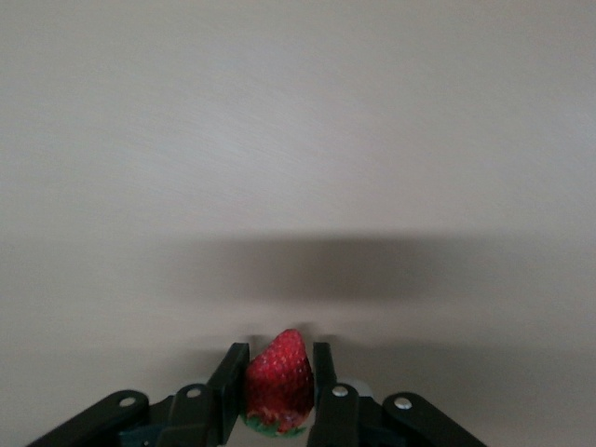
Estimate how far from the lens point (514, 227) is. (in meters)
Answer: Estimated at 0.162 m.
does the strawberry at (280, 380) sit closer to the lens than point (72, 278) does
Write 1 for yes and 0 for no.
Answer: 1
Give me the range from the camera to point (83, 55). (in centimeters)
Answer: About 15.9 cm.
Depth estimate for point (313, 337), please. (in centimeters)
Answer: The camera is 16.7 cm from point (313, 337).
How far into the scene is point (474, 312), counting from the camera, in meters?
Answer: About 0.165 m.
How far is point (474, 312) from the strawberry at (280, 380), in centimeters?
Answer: Somewhere around 9.4 cm.
